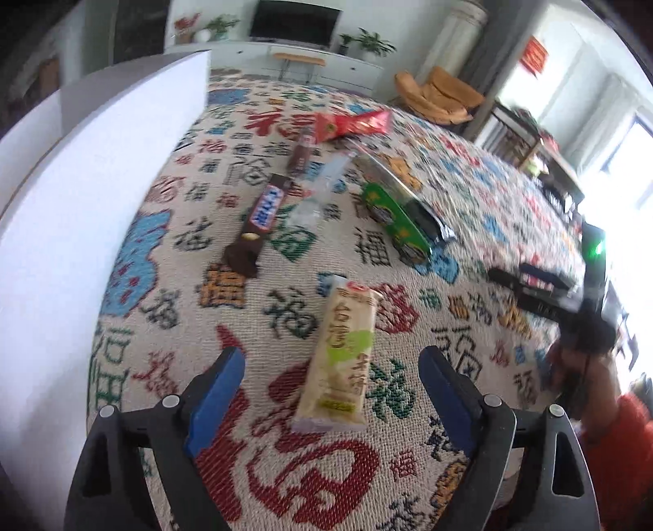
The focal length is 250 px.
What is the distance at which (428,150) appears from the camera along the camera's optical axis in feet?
1.22

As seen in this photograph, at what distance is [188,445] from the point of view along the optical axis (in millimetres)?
50

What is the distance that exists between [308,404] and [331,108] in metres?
0.43

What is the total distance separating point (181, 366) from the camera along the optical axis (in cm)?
11.7

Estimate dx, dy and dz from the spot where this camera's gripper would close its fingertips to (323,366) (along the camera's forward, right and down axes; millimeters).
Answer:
(-5, -3, 9)

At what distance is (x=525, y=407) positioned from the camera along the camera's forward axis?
0.16 meters

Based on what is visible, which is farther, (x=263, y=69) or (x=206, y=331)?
(x=263, y=69)

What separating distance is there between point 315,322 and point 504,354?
176 millimetres

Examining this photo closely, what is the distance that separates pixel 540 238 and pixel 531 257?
0.13 m

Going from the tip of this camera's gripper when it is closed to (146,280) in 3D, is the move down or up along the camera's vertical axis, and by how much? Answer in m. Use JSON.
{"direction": "up", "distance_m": 0.035}

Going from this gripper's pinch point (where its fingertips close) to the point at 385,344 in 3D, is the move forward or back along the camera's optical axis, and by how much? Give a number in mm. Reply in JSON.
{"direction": "forward", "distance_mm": 30}

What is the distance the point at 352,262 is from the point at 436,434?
13.9cm

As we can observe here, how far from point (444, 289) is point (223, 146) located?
0.868ft

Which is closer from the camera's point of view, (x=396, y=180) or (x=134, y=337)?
(x=134, y=337)

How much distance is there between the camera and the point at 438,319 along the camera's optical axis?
0.18 meters

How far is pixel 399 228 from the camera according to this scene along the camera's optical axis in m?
0.20

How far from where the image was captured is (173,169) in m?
0.19

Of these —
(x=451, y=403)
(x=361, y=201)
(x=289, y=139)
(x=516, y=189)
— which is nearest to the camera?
(x=451, y=403)

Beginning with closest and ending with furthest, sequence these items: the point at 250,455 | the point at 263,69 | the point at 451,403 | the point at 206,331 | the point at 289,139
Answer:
the point at 451,403
the point at 250,455
the point at 206,331
the point at 289,139
the point at 263,69

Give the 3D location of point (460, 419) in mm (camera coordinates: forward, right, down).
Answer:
(65, 43, 45)

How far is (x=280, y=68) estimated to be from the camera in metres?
1.73

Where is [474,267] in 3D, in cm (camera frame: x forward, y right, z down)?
(23.2, 15.0, -1.4)

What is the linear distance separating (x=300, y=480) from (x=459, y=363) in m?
0.14

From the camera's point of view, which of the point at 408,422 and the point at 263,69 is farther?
the point at 263,69

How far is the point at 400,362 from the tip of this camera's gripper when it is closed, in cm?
5.8

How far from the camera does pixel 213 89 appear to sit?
0.32 meters

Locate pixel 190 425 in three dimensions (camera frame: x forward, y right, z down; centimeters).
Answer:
(5.7, -4.1, 4.3)
